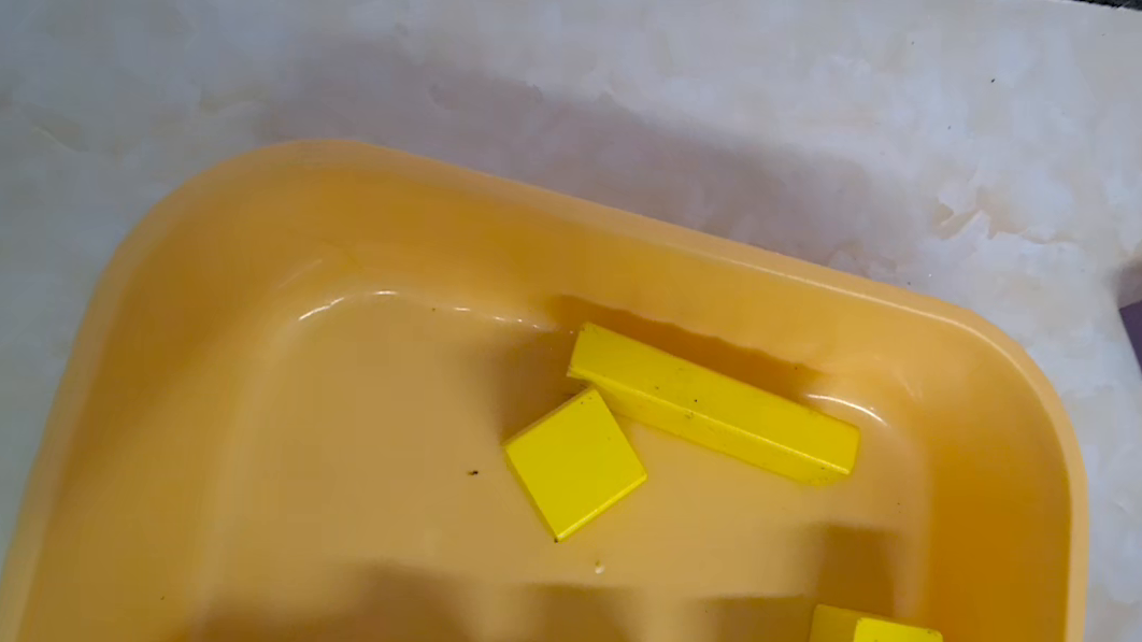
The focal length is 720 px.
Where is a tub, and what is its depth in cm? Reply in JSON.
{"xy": [80, 486], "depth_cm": 15.0}
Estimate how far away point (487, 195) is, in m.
0.172
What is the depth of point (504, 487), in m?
0.224
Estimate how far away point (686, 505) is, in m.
0.237
